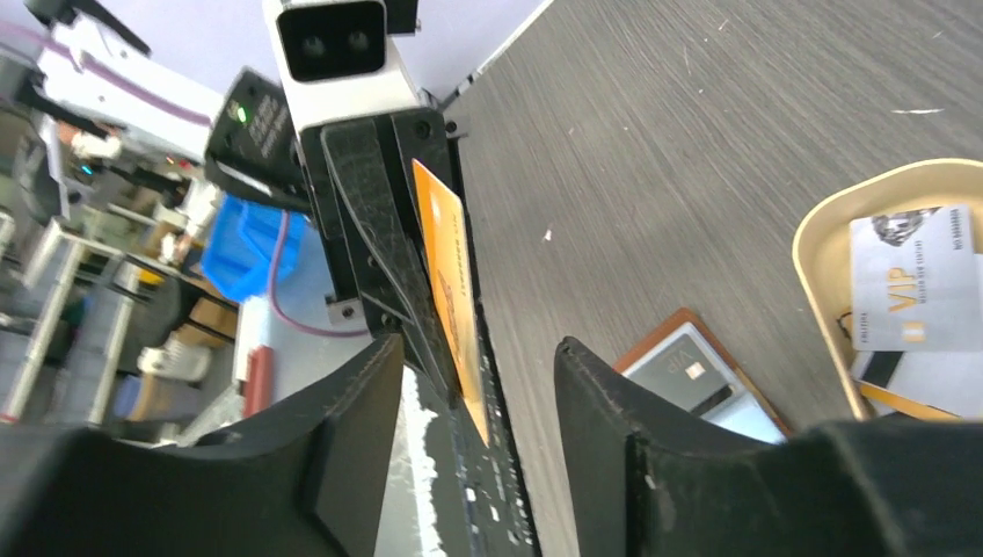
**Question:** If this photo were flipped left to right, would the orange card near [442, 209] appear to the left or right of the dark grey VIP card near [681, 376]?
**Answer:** right

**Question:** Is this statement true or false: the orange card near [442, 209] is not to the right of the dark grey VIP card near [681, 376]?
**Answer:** true

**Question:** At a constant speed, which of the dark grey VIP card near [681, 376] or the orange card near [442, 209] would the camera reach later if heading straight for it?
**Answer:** the dark grey VIP card

